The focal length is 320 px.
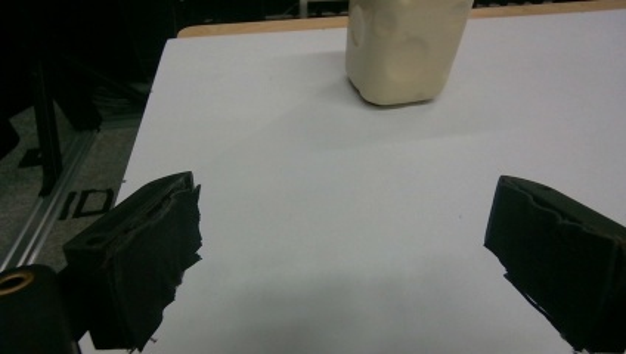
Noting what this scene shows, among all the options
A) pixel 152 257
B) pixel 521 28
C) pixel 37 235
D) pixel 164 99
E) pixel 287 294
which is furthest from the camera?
pixel 37 235

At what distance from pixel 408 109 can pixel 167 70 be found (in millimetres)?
252

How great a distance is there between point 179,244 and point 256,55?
324mm

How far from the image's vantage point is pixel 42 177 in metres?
1.060

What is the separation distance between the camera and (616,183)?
22.6 cm

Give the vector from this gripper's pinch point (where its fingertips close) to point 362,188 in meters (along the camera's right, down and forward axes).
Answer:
(0.024, 0.001, 0.109)

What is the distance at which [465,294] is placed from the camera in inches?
6.65

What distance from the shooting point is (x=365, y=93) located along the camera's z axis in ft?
0.927

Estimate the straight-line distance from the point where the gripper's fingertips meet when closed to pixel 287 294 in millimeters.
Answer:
83

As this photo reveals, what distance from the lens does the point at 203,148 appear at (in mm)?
251

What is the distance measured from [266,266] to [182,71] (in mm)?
250

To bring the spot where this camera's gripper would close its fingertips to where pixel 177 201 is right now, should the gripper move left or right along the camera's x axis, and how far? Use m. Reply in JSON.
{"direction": "left", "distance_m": 0.045}

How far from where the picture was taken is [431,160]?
0.242 meters

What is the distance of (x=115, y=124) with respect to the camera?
4.139 feet

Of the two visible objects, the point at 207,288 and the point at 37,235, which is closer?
the point at 207,288

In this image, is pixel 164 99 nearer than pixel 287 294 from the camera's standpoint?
No

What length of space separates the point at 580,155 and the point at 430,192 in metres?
0.134

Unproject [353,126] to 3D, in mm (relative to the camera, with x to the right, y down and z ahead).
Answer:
(36, -43, 271)

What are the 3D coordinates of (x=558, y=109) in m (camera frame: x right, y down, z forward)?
(0.227, -0.061, 0.291)

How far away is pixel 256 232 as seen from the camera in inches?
7.71

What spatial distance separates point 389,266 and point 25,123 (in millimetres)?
1618

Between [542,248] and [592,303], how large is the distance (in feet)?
0.045

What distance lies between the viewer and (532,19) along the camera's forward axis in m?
0.449

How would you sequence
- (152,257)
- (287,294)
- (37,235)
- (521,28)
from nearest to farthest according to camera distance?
(152,257)
(287,294)
(521,28)
(37,235)

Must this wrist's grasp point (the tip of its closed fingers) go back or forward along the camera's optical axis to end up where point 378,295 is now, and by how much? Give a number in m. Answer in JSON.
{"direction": "forward", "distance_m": 0.056}

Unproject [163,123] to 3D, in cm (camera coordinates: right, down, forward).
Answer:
(-12.7, -4.6, 27.3)

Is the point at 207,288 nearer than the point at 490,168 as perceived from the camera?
Yes
